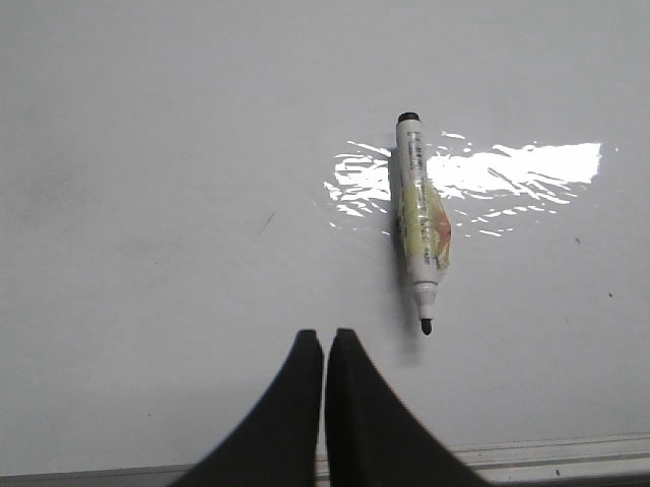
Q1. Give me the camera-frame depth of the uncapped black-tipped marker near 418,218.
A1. 26.8 centimetres

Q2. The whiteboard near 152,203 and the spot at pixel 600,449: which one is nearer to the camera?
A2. The spot at pixel 600,449

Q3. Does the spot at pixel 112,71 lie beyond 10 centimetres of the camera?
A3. Yes

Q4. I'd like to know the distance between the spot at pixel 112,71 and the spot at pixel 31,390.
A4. 20.1 centimetres

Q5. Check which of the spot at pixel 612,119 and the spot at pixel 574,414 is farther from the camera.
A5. The spot at pixel 612,119

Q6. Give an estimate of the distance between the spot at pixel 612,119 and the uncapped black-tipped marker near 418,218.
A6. 15.6 centimetres

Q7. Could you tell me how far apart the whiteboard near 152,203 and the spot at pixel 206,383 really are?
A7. 11.0 centimetres

